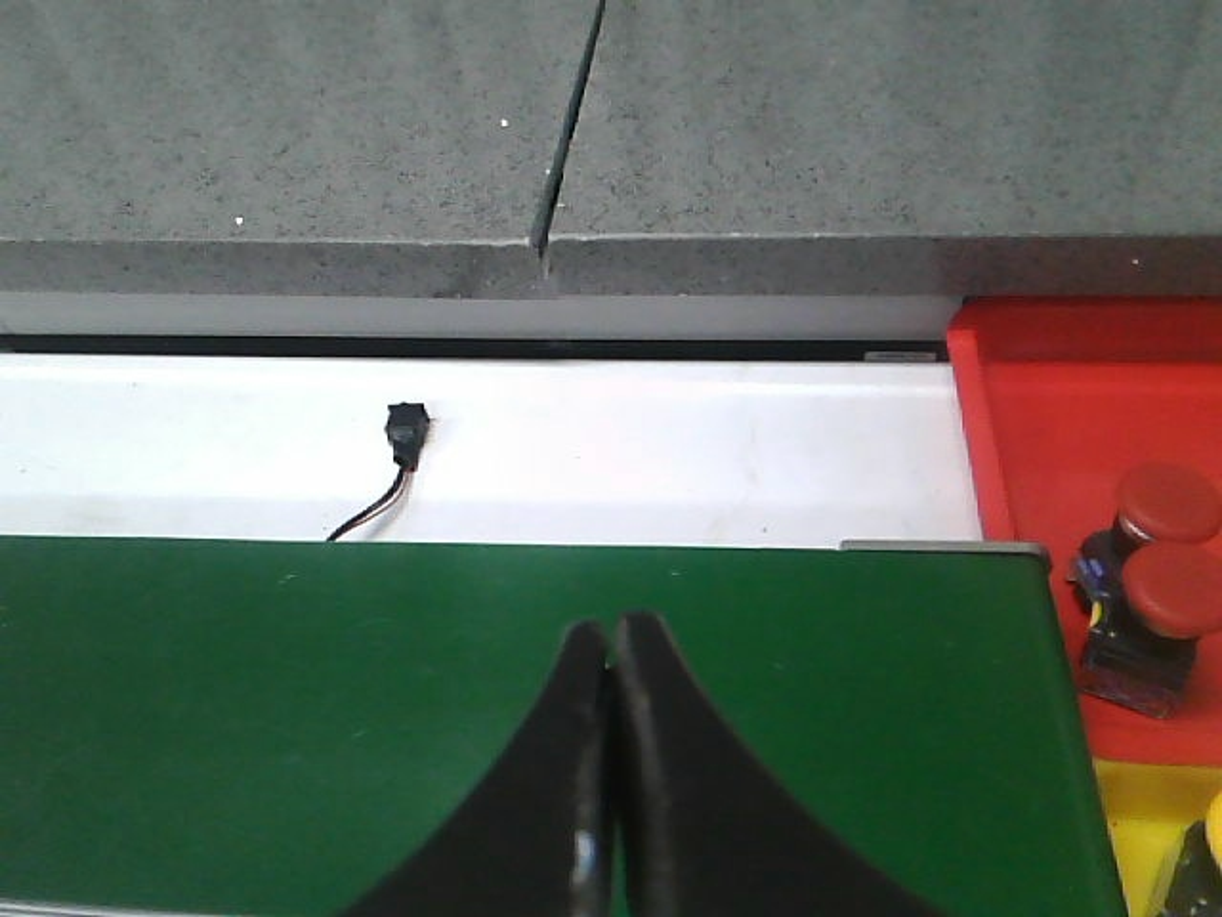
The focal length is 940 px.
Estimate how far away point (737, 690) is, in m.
0.342
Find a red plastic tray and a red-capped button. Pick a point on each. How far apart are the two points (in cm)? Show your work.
Red plastic tray: at (1079, 390), depth ≈ 50.3 cm
Red-capped button: at (1173, 581), depth ≈ 34.5 cm
Gap across the image ≈ 8.9 cm
Depth gap = 50.3 - 34.5 = 15.8 cm
Distance = sqrt(gap across the image^2 + depth gap^2) = sqrt(8.9^2 + 15.8^2) = 18.1 cm
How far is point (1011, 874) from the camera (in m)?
0.295
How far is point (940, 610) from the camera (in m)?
0.354
